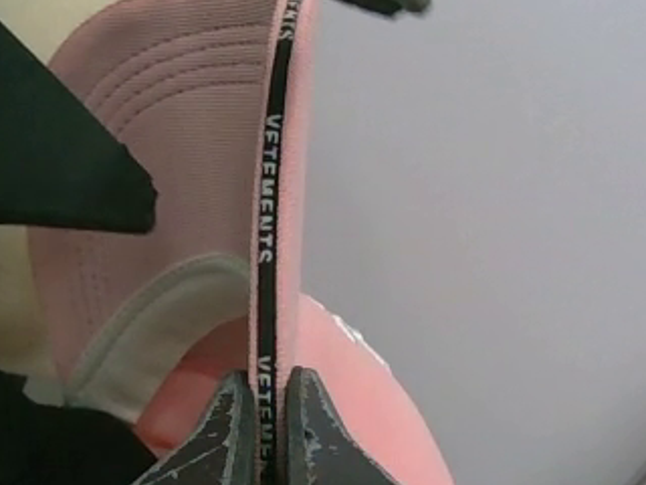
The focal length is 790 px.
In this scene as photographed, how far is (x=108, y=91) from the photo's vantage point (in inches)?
9.35

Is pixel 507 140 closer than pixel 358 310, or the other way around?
pixel 507 140

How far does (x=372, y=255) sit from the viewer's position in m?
0.727

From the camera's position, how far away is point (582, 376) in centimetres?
76.9

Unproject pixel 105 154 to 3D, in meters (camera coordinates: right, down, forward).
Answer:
(-0.048, -0.019, 0.173)

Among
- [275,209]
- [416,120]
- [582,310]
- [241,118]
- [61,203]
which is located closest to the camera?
[275,209]

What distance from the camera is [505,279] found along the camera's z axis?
73.4 centimetres

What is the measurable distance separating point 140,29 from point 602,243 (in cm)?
57.8

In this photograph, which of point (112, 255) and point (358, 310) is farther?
point (358, 310)

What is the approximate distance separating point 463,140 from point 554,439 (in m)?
0.327

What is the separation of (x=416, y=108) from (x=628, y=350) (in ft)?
1.027

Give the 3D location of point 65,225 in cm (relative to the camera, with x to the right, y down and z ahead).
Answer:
(-5.4, -0.4, 16.4)

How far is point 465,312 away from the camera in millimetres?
746

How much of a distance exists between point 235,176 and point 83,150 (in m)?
0.059

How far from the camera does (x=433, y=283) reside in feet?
2.416

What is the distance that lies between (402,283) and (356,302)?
0.154 ft

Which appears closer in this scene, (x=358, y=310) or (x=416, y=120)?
(x=416, y=120)

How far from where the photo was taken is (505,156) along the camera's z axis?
2.264 feet

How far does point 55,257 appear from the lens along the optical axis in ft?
0.851

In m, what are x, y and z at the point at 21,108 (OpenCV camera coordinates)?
(-0.060, -0.027, 0.157)

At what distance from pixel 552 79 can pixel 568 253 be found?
0.158 m

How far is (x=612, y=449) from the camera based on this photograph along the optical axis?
801 millimetres

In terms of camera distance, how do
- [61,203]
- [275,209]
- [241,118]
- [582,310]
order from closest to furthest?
[275,209]
[61,203]
[241,118]
[582,310]
